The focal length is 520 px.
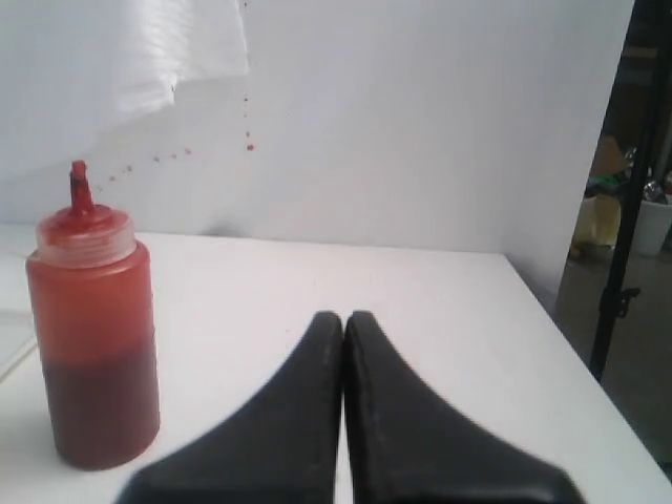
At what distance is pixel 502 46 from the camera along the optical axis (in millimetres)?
631

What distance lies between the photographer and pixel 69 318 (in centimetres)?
32.2

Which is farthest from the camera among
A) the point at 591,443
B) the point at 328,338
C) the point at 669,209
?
the point at 669,209

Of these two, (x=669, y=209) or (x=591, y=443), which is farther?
(x=669, y=209)

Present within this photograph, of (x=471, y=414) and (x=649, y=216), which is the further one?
(x=649, y=216)

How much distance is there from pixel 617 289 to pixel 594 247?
211.3 cm

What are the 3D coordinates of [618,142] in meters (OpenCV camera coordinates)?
(1.915, -0.603, 3.525)

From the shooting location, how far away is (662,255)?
283.8cm

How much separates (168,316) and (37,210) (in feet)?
1.089

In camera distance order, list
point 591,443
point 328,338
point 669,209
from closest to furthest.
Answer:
point 328,338
point 591,443
point 669,209

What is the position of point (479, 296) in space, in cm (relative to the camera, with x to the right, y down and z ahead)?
(17.7, 8.0, 63.7)

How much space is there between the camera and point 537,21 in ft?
2.024

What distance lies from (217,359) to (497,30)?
1.608 feet

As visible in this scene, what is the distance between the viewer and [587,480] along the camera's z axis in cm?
37.9

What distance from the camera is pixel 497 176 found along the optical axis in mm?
706

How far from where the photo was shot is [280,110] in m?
0.674

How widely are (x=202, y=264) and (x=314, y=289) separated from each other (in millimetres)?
157

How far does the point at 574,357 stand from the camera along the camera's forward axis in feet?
1.730

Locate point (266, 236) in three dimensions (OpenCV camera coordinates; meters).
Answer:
(-0.101, 0.008, 0.756)

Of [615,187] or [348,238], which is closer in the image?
[348,238]

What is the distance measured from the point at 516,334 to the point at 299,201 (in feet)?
1.097

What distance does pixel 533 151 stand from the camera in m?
0.688

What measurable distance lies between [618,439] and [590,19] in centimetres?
46.3
